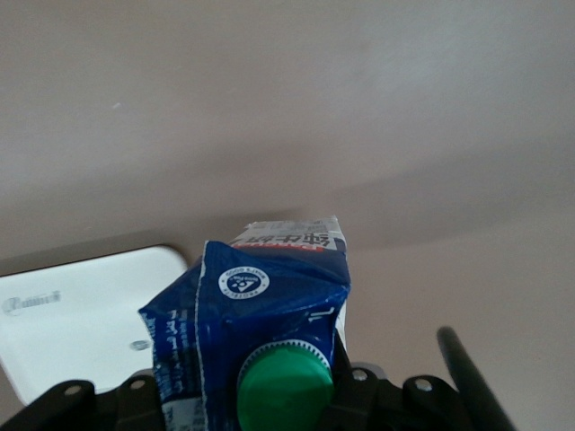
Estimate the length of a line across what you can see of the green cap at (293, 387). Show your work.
True size ≈ 3.0 cm
Opposite edges: (237, 387), (333, 387)
Apparent size = 333 - 237 = 96 px
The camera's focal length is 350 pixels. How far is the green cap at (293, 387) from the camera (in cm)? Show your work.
Distance from the camera = focal length × true size / apparent size = 350 × 3.0 / 96 = 10.9 cm
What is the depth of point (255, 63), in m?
0.373
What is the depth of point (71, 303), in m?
0.466
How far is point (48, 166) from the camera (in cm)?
41.8
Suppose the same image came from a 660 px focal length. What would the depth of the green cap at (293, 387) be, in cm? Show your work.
Distance from the camera = focal length × true size / apparent size = 660 × 3.0 / 96 = 20.6 cm
